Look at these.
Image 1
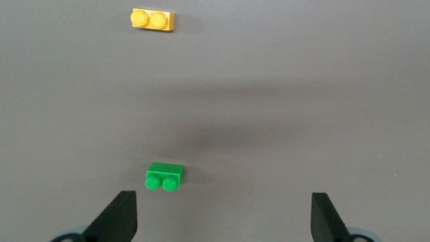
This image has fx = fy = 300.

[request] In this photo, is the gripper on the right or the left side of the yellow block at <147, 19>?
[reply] Right
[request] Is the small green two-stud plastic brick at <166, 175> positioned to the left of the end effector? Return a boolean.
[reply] True
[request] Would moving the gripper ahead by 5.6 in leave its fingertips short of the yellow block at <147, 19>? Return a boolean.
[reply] True
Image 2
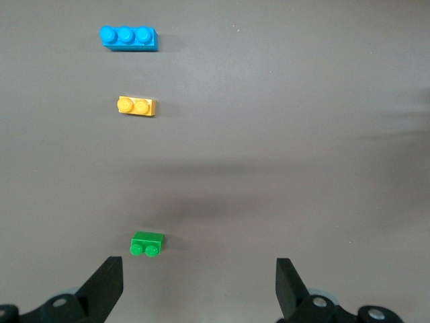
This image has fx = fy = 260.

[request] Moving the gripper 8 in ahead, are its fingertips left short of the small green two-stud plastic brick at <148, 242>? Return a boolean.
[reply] True
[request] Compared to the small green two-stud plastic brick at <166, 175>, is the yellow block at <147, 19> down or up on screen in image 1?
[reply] Up
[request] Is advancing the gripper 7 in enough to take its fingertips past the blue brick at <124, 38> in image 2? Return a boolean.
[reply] False
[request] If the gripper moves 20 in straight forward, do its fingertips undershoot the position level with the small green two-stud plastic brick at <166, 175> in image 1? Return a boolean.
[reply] False
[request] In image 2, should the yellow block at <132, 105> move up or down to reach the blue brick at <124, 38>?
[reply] Up
